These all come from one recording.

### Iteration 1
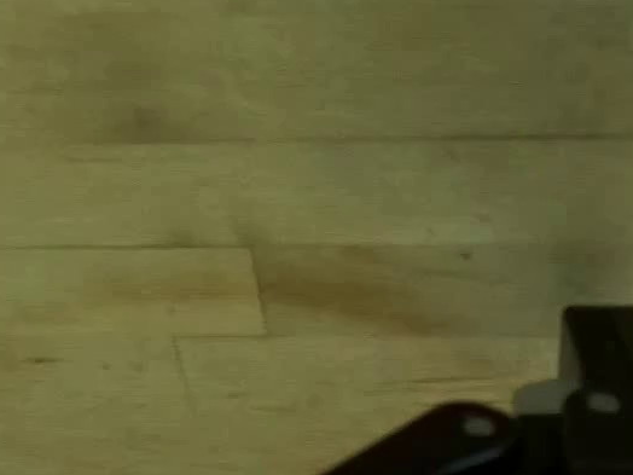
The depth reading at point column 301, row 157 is 0.16m.
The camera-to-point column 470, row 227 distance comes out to 0.16m.
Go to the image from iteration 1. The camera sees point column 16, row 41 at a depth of 0.16m.
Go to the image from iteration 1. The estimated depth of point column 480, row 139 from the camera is 0.15m.

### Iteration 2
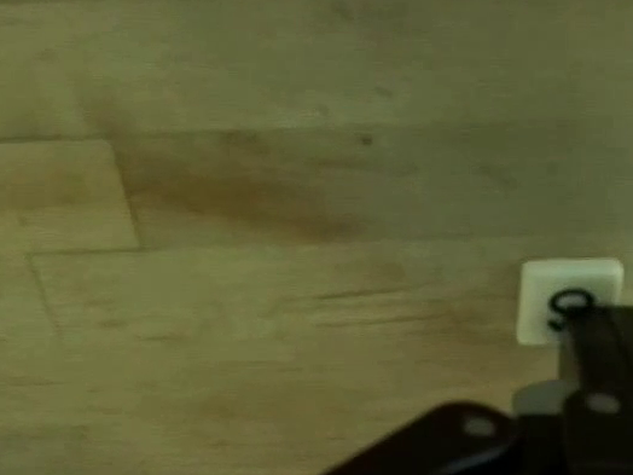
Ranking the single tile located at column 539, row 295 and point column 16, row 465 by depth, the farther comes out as point column 16, row 465.

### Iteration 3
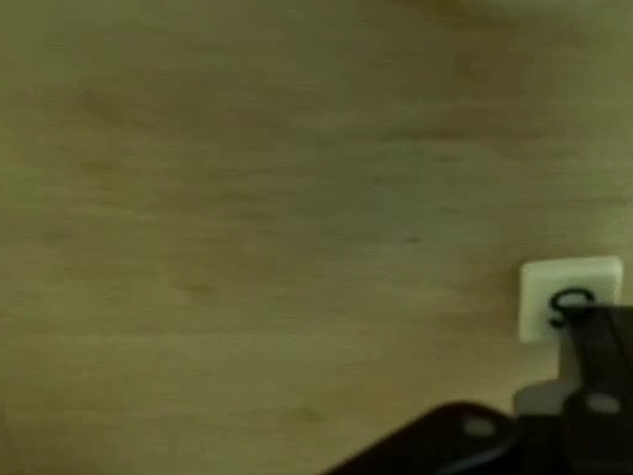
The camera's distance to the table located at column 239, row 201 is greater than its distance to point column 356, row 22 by 0.02m.
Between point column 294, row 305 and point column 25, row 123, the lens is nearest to point column 25, row 123.
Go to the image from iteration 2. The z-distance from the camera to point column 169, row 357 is 0.18m.
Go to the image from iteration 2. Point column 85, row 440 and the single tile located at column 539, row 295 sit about 0.10m from each other.
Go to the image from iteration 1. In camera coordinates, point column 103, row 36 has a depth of 0.15m.
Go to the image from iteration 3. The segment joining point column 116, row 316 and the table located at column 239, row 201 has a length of 0.04m.
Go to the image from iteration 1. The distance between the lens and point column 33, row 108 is 0.16m.
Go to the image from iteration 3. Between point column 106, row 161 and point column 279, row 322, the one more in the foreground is point column 106, row 161.
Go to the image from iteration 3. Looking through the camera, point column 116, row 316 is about 0.17m away.
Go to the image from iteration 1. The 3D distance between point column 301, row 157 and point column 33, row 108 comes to 0.05m.
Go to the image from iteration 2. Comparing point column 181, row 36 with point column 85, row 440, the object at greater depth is point column 85, row 440.
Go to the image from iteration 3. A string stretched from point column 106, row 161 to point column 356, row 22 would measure 0.05m.
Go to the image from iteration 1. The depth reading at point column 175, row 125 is 0.16m.
